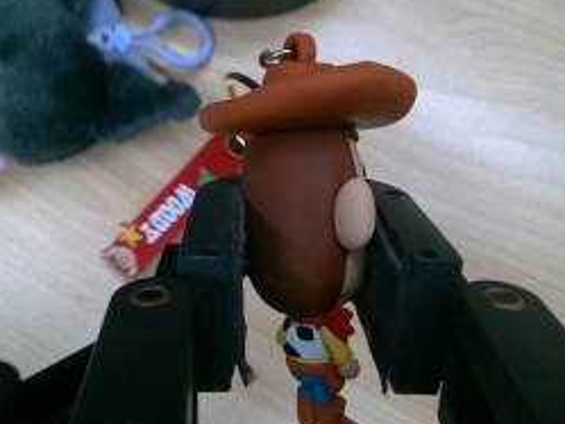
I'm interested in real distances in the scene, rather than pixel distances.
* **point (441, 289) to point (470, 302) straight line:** 0.5 centimetres.
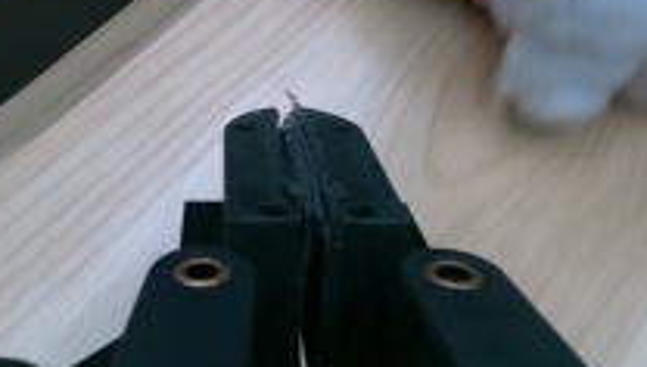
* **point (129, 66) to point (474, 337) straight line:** 12.5 centimetres.
